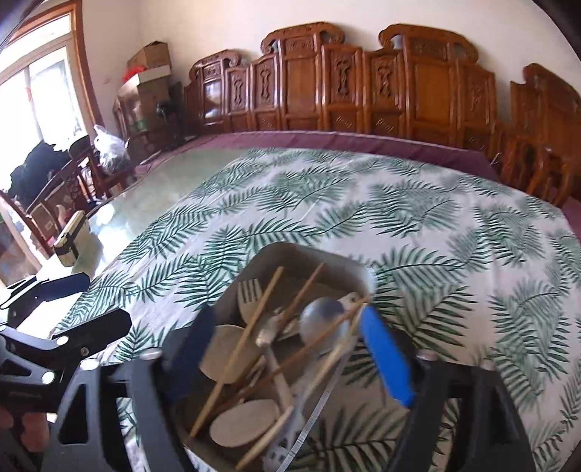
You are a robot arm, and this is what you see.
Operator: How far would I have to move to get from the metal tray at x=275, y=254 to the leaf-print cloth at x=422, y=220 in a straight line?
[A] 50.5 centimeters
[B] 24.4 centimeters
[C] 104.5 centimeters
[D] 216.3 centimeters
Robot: B
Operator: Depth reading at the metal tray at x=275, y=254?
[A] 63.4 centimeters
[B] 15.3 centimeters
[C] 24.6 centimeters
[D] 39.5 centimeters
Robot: C
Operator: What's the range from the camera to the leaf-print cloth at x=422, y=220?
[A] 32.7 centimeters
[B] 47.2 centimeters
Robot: A
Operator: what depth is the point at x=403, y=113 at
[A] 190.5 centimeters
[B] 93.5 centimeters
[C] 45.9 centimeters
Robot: B
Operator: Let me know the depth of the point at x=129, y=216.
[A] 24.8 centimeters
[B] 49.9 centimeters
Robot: B
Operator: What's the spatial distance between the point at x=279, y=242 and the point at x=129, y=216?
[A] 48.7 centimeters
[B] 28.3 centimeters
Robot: A
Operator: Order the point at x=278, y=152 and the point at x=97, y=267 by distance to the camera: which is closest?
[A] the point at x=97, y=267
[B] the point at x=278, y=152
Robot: A
